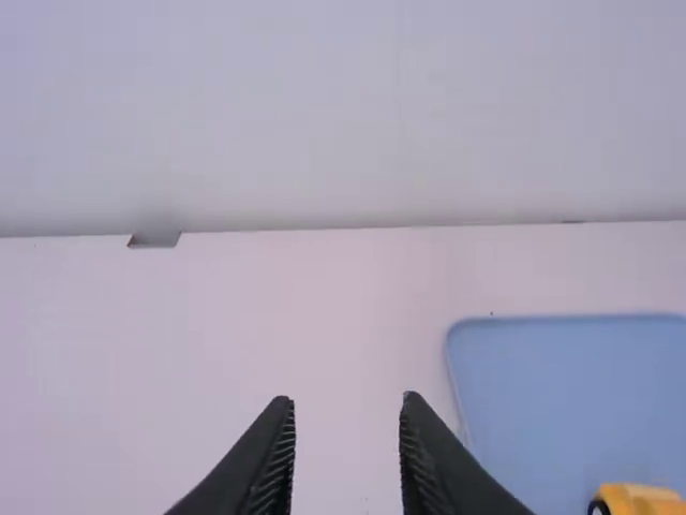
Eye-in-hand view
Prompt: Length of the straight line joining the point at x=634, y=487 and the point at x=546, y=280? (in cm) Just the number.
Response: 24.8

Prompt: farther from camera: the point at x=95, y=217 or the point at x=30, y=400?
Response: point at x=95, y=217

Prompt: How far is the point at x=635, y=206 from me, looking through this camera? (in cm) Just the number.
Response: 57.5

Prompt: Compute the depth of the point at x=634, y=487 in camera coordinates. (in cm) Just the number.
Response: 29.0

